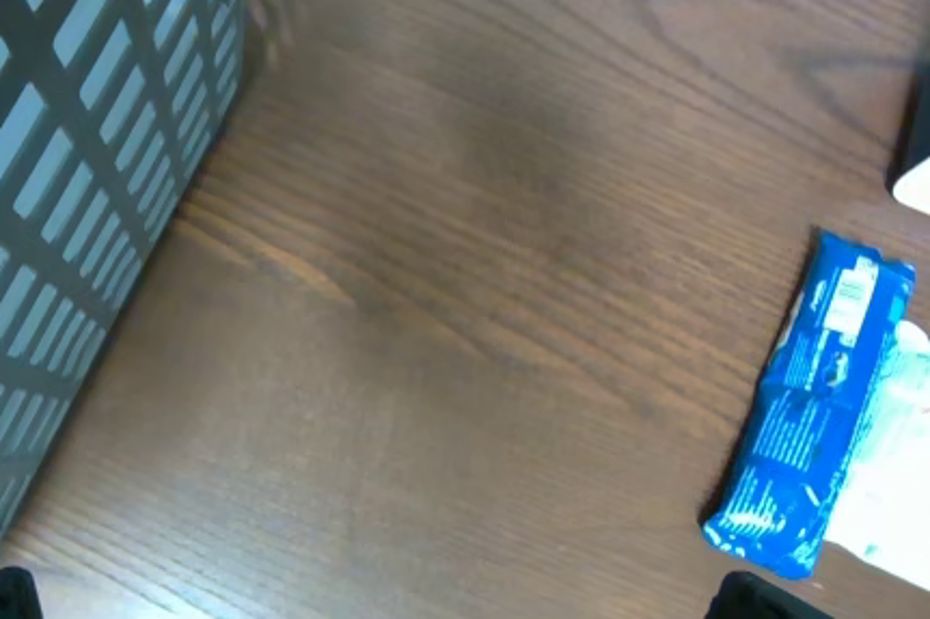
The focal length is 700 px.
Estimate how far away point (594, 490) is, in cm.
37.9
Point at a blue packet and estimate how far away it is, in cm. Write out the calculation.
Location: (769, 523)
Edges: (753, 562), (873, 248)
Span in pixels = √((873 − 753)² + (562 − 248)²) = 336 px
Actual span ≈ 18.8 cm
Distance from the camera = focal length × actual span ÷ span in pixels = 700 × 18.8 ÷ 336 = 39.2 cm
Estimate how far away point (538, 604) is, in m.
0.367
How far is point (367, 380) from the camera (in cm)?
37.6
